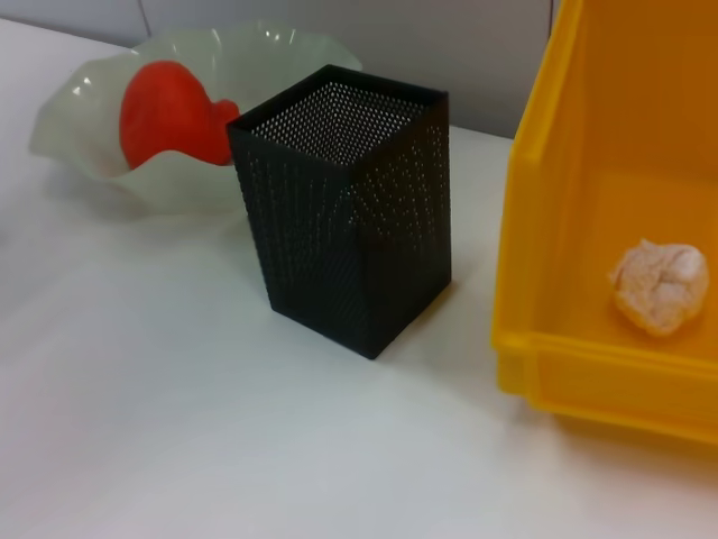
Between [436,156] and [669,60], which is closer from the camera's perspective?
[436,156]

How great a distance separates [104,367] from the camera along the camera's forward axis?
13.60 inches

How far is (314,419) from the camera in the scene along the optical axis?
0.307 metres

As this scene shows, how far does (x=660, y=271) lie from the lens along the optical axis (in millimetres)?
311

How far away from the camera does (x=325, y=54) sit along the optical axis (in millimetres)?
494

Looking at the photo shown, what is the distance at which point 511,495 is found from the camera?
0.882 ft

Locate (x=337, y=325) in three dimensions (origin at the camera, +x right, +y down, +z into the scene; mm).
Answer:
(-14, 26, 331)

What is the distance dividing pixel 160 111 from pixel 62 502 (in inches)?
9.87

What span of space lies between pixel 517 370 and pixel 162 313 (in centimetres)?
20.4

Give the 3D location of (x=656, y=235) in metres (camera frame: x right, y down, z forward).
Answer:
(0.159, -0.020, 0.375)

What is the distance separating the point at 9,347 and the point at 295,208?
186mm

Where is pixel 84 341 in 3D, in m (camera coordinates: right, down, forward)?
(-0.149, 0.037, 0.362)

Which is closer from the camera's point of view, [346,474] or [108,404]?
[346,474]

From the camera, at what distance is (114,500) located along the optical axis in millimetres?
286

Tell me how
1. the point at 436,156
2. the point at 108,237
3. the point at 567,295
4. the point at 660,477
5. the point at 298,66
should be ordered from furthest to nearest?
the point at 298,66, the point at 108,237, the point at 567,295, the point at 436,156, the point at 660,477

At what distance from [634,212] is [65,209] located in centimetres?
36.4

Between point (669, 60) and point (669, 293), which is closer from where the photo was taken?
point (669, 293)

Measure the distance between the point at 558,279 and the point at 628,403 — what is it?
0.105 metres

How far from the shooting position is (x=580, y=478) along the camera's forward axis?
10.69 inches

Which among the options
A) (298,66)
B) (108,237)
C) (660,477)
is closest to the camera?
(660,477)

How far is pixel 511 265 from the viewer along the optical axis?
0.249 metres

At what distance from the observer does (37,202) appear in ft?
1.558

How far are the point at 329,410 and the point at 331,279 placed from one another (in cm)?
6.0
